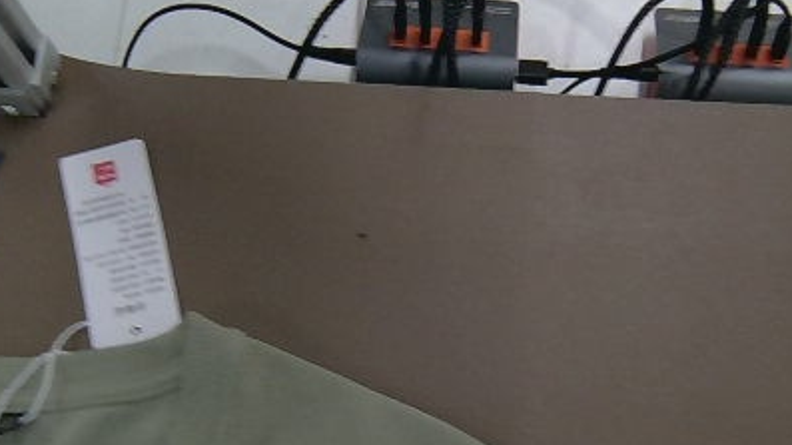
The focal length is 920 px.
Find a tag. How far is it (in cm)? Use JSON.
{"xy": [110, 196], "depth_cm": 43.5}
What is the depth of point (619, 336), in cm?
41.6
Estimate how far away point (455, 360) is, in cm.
41.4
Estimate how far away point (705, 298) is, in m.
0.420
